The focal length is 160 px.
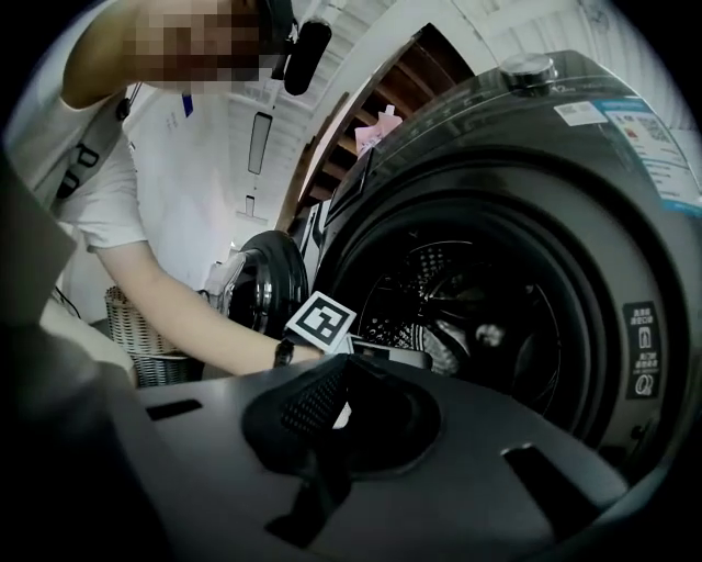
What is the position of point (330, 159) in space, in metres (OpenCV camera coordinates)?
(-0.185, -1.082, 1.355)

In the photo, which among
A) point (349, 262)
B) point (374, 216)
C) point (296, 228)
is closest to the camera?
point (374, 216)

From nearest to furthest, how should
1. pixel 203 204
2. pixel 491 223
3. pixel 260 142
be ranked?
pixel 491 223 → pixel 260 142 → pixel 203 204

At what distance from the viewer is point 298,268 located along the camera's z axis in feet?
1.318

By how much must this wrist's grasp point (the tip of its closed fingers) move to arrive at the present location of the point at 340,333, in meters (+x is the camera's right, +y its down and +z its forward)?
(-0.005, 0.020, 0.093)

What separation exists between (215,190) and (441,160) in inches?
137.51

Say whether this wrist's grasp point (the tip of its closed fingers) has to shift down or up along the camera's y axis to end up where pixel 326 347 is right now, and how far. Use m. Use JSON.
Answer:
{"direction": "down", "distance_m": 0.032}

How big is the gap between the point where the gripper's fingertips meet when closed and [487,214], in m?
0.168

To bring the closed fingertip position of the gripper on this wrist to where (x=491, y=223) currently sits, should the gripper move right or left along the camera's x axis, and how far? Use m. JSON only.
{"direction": "right", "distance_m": 0.130}

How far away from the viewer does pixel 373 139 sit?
1.447 feet

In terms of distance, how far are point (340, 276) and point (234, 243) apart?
259.34 inches

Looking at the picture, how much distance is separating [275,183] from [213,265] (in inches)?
98.19

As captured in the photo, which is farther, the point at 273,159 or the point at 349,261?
the point at 273,159

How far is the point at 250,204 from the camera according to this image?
3328 millimetres

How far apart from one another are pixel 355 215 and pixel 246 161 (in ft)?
11.263

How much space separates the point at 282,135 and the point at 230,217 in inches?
126.87

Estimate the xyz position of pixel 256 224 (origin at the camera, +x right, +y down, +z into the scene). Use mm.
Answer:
(-3111, -1673, 4880)

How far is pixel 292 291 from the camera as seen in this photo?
0.379m

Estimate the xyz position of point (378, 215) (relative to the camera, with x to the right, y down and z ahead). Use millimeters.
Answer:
(44, -92, 244)

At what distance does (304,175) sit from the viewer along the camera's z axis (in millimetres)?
1764

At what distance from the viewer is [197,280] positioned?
8.166 feet

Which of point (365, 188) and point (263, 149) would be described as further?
point (263, 149)

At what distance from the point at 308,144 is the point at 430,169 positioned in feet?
7.648

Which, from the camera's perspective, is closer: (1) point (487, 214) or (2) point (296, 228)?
(1) point (487, 214)

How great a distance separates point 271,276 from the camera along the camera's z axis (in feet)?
1.324

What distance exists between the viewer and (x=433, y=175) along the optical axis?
16.2 centimetres

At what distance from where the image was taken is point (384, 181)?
228 mm
